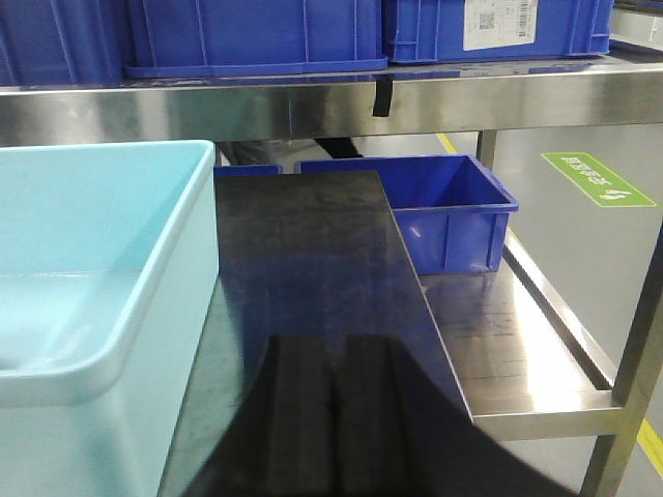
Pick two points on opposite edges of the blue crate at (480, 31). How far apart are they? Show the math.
True span ~ 32.1 cm
Opposite edges: (384, 31), (609, 31)
Apparent span = 609 - 384 = 225 px
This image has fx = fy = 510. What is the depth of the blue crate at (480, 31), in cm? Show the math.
Distance = focal length * true span / apparent span = 510 * 32.1 / 225 = 72.8 cm
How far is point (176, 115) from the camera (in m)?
0.540
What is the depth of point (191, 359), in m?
0.295
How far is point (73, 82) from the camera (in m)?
0.594
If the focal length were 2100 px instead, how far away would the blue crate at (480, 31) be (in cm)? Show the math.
Distance = focal length * true span / apparent span = 2100 * 32.1 / 225 = 299.6 cm
